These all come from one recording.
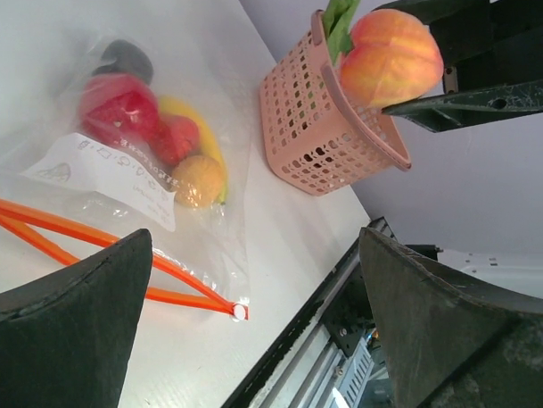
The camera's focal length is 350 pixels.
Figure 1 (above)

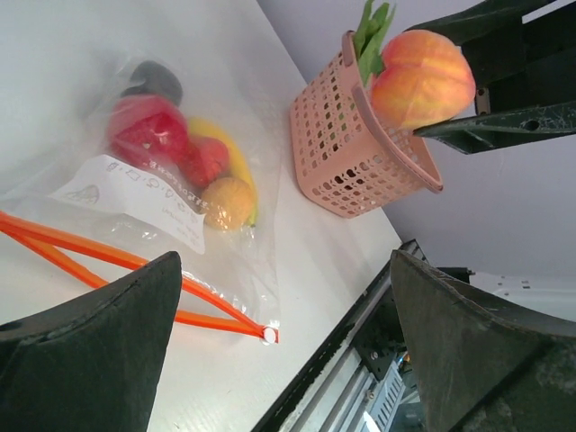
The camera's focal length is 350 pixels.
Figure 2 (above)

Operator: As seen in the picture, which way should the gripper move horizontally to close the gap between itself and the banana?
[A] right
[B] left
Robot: B
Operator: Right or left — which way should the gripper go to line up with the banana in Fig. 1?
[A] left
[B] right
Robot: A
